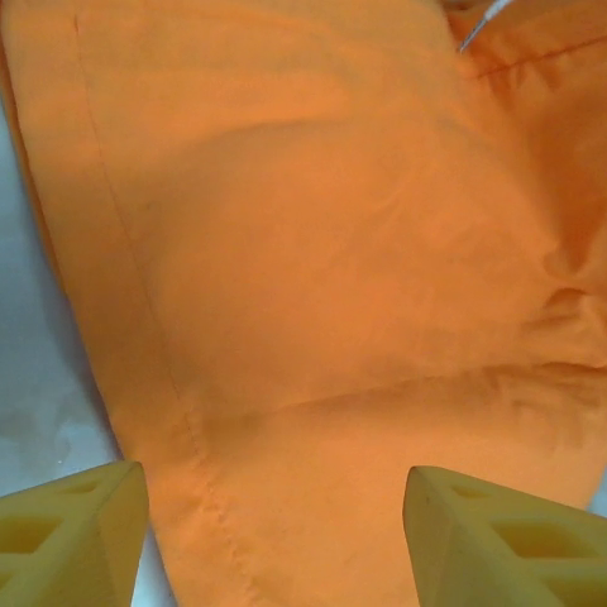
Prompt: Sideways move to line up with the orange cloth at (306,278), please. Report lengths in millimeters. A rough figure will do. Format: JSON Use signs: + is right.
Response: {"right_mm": 11}

